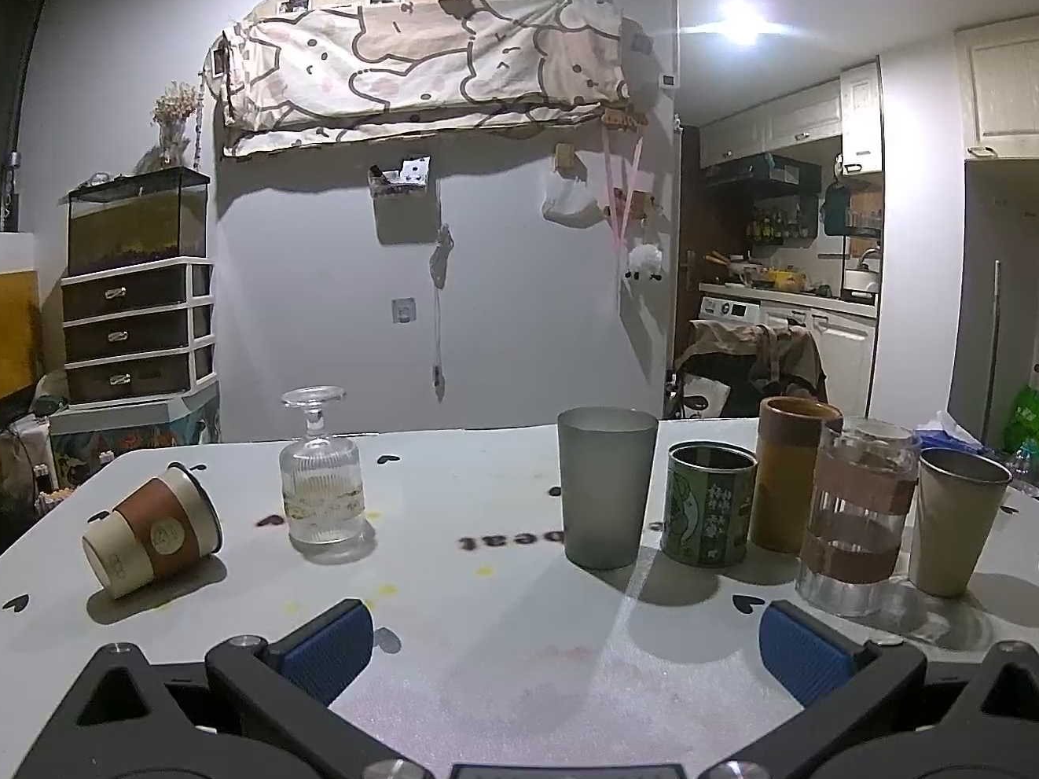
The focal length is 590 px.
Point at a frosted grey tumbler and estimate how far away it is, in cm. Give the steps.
Pixel: (606, 497)
Endpoints: (607, 407), (607, 571)
Span in the image = 571 - 407 = 164 px
Real span ≈ 12.9 cm
Distance = focal length · real span / span in the image = 590 · 12.9 / 164 = 46.4 cm
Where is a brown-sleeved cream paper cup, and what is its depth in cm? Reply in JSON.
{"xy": [152, 530], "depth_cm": 35.9}
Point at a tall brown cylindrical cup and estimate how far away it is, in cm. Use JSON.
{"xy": [791, 485], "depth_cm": 45.7}
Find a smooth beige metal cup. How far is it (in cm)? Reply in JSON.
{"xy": [956, 520], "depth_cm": 36.8}
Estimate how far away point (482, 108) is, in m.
1.138
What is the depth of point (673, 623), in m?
0.378
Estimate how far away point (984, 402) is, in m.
1.706
